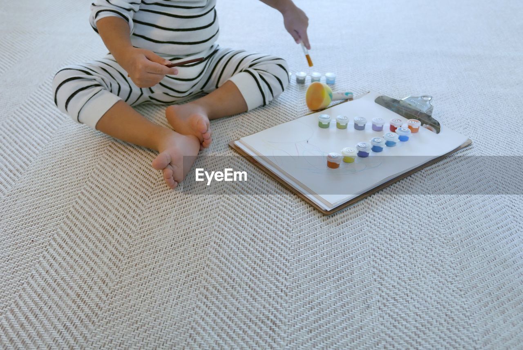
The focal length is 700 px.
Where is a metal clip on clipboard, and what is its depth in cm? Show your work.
Pixel: (412, 109)
Edge pixels: (378, 97), (441, 126)
Apparent span = √((441 - 378)² + (126 - 97)²) = 69 px
Physical span ≈ 11.7 cm
Distance from the camera = focal length · physical span / apparent span = 700 · 11.7 / 69 = 118.7 cm
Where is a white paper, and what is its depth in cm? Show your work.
Pixel: (338, 140)
Edge pixels: (240, 147), (465, 141)
Apparent span = √((465 - 240)² + (147 - 141)²) = 225 px
Physical span ≈ 35.2 cm
Distance from the camera = focal length · physical span / apparent span = 700 · 35.2 / 225 = 109.5 cm
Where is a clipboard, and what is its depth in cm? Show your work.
Pixel: (354, 199)
Edge pixels: (231, 147), (471, 142)
Apparent span = √((471 - 231)² + (147 - 142)²) = 240 px
Physical span ≈ 36.4 cm
Distance from the camera = focal length · physical span / apparent span = 700 · 36.4 / 240 = 106.2 cm
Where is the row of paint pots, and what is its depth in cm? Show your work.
Pixel: (363, 122)
Edge pixels: (318, 120), (420, 125)
Apparent span = √((420 - 318)² + (125 - 120)²) = 102 px
Physical span ≈ 16.7 cm
Distance from the camera = focal length · physical span / apparent span = 700 · 16.7 / 102 = 114.6 cm
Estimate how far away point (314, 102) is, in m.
1.210
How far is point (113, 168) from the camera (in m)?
1.105
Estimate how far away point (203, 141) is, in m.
1.121
